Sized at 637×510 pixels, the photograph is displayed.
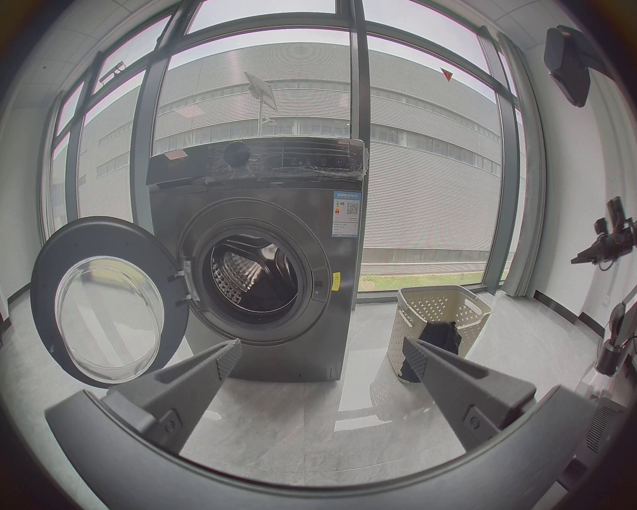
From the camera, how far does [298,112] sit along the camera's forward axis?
0.844m

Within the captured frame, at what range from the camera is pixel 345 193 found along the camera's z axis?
0.392m

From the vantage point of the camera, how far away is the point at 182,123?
2.601 feet

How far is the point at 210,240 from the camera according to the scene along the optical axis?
409mm

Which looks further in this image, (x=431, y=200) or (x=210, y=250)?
(x=431, y=200)

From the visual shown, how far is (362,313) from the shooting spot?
1.087 meters

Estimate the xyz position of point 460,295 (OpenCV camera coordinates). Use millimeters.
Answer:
(687, 198, 676)

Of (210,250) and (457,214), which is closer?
(210,250)

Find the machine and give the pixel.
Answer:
[258,265]

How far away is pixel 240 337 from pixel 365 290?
92.9 cm

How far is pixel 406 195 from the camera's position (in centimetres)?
100.7

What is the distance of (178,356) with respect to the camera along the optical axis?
624mm

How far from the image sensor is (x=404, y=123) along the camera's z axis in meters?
0.852

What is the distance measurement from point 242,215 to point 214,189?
9.5cm

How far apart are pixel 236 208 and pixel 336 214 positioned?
24.4cm

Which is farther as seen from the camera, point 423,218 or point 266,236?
point 423,218

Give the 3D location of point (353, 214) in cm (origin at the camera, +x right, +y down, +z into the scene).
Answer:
(8.4, -10.0, 41.1)

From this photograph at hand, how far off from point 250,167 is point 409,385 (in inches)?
37.52
